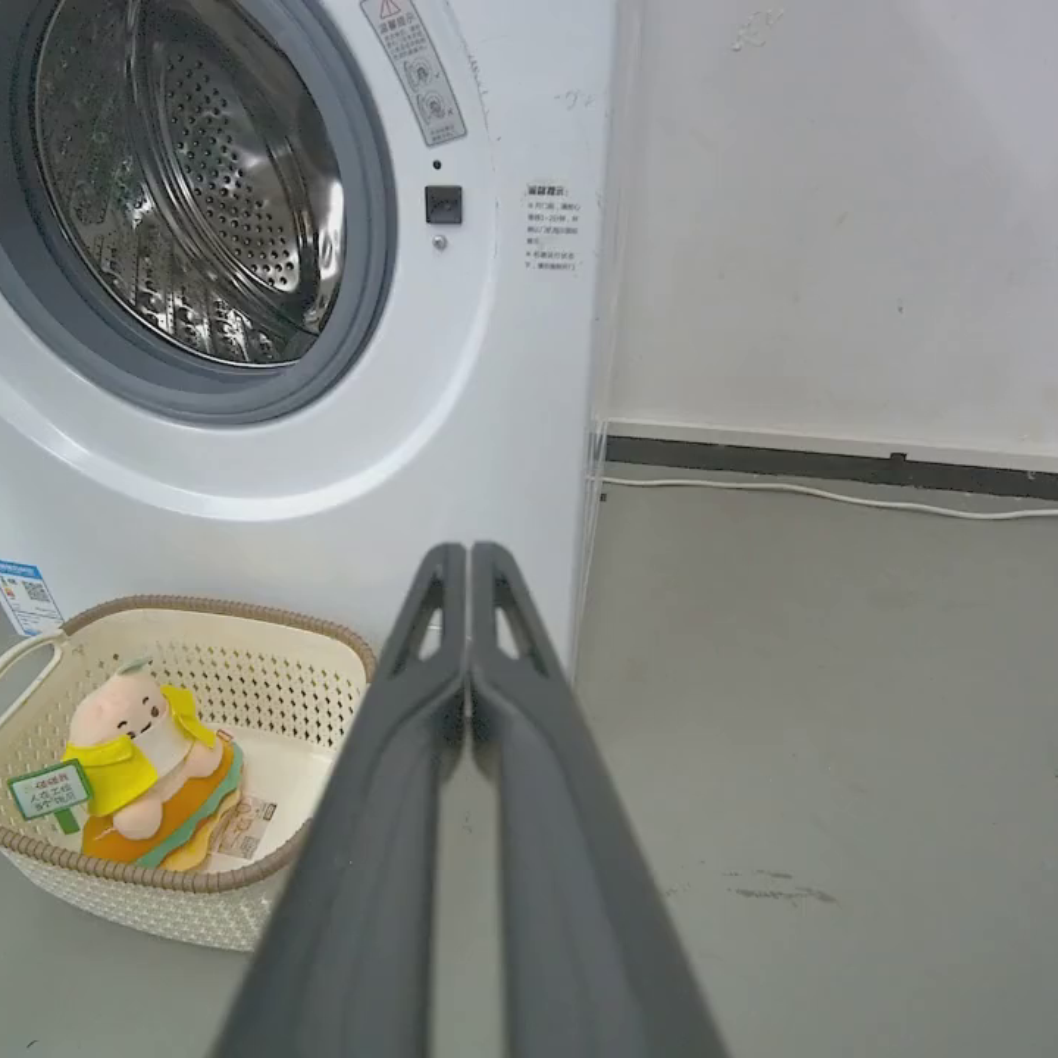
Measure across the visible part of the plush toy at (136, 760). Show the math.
Actual size ≈ 14.0 cm
Opposite edges: (66, 745), (238, 784)
Size in the image = √((238 - 66)² + (784 - 745)²) = 176 px
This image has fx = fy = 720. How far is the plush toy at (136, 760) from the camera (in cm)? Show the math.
Depth = focal length · actual size / size in the image = 720 · 14.0 / 176 = 57.3 cm
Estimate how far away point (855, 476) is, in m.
0.995
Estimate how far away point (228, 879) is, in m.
0.434
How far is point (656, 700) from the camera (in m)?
0.728
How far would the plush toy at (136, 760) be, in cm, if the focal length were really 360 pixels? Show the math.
Depth = focal length · actual size / size in the image = 360 · 14.0 / 176 = 28.6 cm
